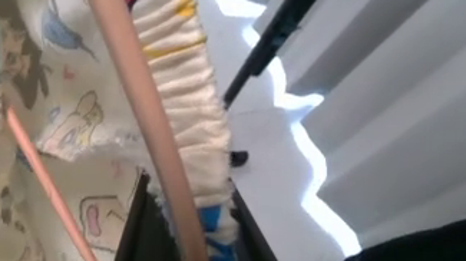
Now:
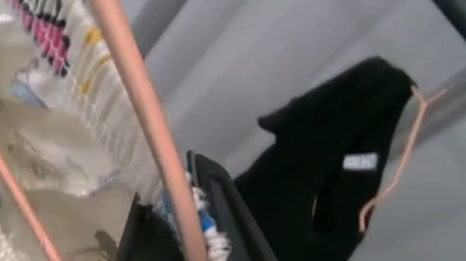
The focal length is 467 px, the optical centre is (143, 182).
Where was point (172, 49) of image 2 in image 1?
[418, 37]
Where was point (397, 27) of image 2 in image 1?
out of view
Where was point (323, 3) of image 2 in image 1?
out of view
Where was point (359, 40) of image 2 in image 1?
out of view
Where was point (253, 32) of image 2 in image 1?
out of view
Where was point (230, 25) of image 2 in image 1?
out of view
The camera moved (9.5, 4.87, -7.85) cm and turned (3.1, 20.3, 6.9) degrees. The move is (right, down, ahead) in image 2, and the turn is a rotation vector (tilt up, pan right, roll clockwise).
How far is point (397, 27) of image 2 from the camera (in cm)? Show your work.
Match in image 1: out of view, so can't triangulate
Depth by eye: about 79.3 cm
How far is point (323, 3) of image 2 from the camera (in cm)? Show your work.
Match in image 1: out of view, so can't triangulate
Depth by eye: about 88.0 cm
